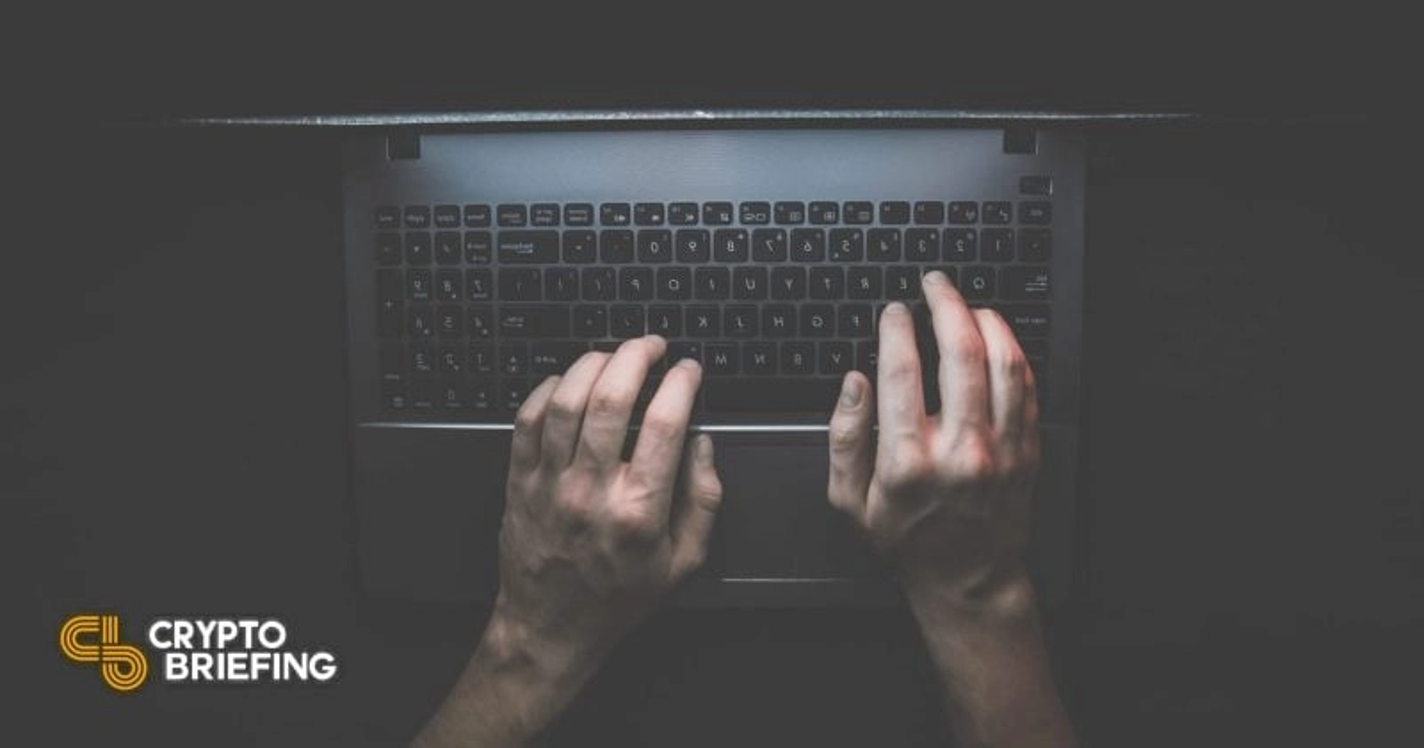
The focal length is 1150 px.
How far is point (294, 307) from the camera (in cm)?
63.8
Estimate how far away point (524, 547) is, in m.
0.589
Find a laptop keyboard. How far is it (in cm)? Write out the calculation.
Position in the image: (684, 294)
Edges: (380, 310), (1047, 273)
Span in pixels = √((1047 − 380)² + (310 − 273)²) = 668 px
Real span ≈ 34.7 cm
Distance from the camera = focal length × real span / span in pixels = 1150 × 34.7 / 668 = 59.7 cm
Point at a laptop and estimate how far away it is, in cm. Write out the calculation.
Position in the image: (705, 284)
Edges: (353, 353), (1079, 268)
Span in pixels = √((1079 − 353)² + (353 − 268)²) = 731 px
Real span ≈ 38.0 cm
Distance from the camera = focal length × real span / span in pixels = 1150 × 38.0 / 731 = 59.8 cm
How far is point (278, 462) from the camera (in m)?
0.645
